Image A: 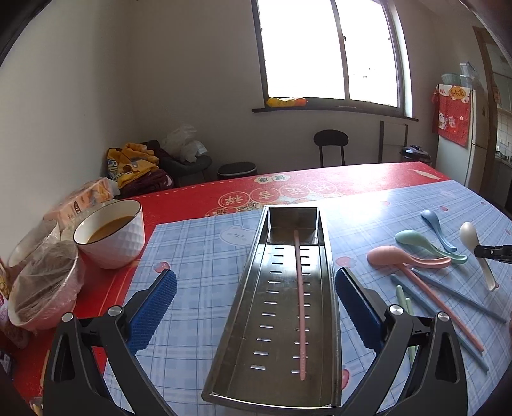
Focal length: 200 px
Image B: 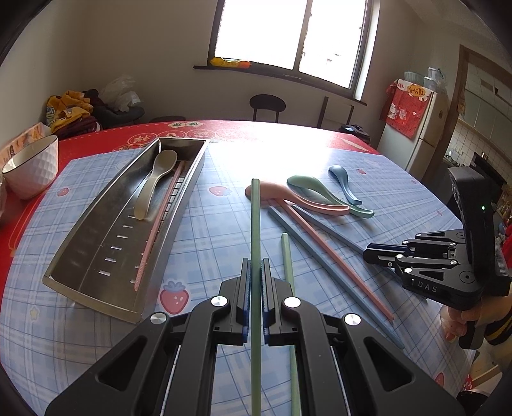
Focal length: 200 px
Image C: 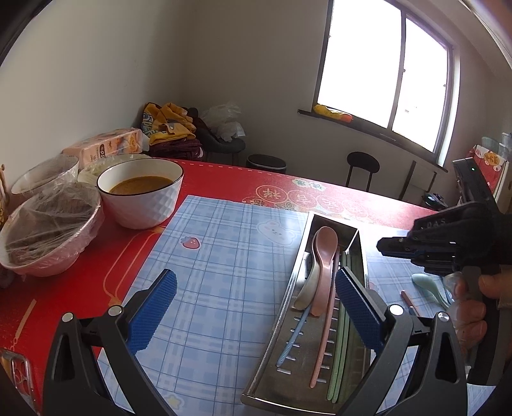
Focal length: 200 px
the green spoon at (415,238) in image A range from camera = 9.3 inches.
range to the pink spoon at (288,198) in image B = 10.2 inches.
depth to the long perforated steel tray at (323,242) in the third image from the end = 9.6 inches.
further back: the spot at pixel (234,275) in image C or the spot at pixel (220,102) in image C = The spot at pixel (220,102) in image C.
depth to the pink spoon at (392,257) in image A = 8.6 inches.
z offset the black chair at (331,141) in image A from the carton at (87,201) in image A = 29.3 inches.
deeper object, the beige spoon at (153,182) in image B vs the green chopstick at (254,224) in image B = The beige spoon.
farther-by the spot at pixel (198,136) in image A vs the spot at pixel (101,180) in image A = 24.6 inches.
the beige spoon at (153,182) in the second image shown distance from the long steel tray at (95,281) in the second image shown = 5.5 inches.
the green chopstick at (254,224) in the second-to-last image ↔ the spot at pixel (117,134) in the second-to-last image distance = 19.3 inches.
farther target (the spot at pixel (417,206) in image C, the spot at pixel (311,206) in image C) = The spot at pixel (417,206) in image C.
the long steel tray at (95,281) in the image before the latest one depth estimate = 5.0 inches.
